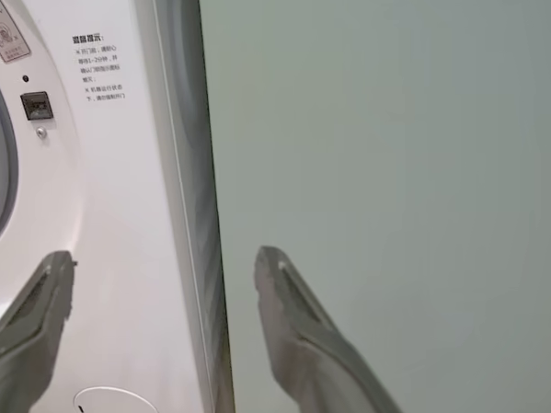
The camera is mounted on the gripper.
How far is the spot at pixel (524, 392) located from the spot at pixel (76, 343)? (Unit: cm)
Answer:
45.5 centimeters
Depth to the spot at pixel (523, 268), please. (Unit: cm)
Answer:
41.7 centimeters
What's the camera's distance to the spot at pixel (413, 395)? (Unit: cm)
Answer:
51.2 centimeters
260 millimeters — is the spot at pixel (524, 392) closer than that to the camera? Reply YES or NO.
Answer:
NO
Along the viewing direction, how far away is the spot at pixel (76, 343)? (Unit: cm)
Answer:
45.6 centimeters
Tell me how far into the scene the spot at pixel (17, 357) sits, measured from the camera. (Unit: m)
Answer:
0.067 meters
